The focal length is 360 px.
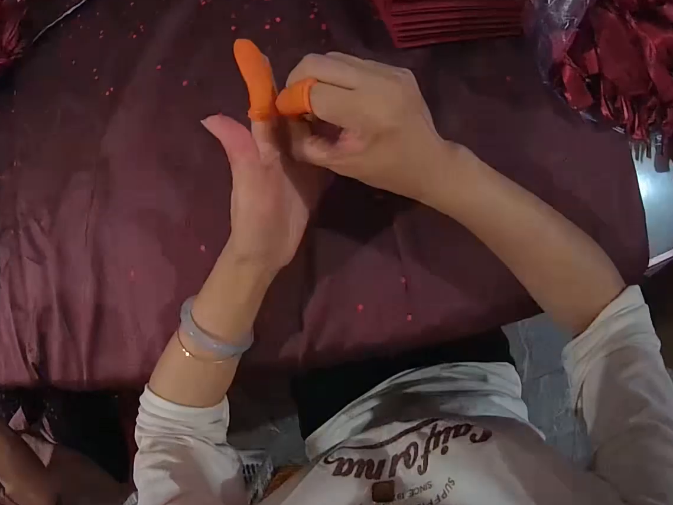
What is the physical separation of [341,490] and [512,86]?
1.272 ft

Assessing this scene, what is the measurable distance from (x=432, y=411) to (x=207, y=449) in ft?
0.894

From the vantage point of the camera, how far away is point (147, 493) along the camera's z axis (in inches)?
8.72

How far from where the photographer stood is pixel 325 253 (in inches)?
12.10

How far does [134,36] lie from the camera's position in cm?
33.5

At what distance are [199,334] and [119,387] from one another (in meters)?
0.190

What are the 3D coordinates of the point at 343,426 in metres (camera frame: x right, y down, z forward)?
(0.021, 0.242, 0.472)

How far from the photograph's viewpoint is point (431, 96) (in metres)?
0.305

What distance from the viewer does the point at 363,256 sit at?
31.1 cm

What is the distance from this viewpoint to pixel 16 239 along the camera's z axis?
0.361 metres

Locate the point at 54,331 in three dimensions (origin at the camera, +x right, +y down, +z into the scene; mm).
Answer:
(-347, 100, 345)

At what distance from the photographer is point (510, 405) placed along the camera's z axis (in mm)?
398

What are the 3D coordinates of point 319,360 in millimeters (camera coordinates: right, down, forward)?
(-13, 99, 325)

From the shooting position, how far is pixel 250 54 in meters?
0.203

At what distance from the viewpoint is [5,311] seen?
0.359 m
